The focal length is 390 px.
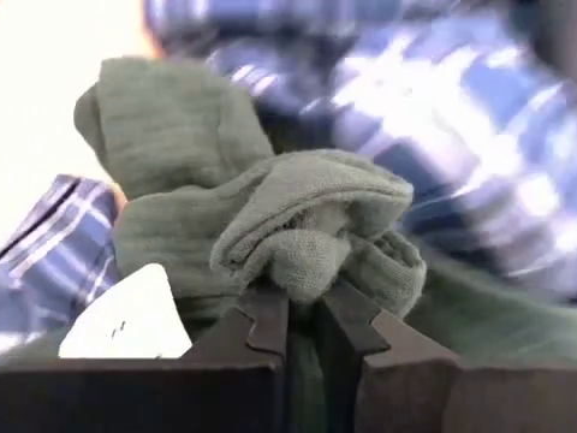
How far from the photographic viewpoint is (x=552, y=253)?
0.439 ft

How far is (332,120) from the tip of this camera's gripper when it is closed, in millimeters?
60

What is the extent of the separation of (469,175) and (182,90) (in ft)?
0.32

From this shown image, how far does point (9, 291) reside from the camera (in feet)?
0.46

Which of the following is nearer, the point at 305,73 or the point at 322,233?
the point at 322,233

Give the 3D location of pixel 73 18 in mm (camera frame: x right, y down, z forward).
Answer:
(-126, -116, 216)

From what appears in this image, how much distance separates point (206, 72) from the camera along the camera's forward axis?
13.0cm

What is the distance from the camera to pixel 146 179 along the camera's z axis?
116 millimetres

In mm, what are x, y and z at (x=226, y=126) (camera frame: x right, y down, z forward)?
(-20, -28, 120)

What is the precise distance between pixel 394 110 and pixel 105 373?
0.13 meters

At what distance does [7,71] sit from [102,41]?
0.178ft

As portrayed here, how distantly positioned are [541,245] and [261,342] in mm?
114

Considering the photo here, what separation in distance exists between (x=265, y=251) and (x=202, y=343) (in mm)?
31

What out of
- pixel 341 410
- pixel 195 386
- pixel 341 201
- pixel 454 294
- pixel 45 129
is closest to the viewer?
pixel 195 386

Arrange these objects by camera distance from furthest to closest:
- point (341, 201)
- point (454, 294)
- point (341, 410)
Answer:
point (454, 294) → point (341, 201) → point (341, 410)

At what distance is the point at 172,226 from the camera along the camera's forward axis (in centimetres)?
10.6

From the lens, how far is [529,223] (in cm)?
13.3

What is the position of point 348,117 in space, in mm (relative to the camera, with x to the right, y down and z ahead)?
(20, -34, 135)

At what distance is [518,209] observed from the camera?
0.13m

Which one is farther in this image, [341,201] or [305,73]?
[305,73]

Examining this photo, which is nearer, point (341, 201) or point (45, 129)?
point (341, 201)

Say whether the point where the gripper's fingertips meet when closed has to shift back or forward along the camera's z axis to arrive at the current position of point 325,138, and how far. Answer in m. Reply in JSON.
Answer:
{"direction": "forward", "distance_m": 0.029}

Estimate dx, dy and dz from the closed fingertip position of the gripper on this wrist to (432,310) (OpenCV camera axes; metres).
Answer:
(0.045, 0.013, 0.022)

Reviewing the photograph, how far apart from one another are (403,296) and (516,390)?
2.71 inches

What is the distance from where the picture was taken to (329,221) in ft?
0.31

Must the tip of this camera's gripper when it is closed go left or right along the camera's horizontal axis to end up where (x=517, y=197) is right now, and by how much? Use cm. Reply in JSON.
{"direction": "right", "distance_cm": 7.3}

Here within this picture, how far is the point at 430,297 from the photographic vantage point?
13.2 centimetres
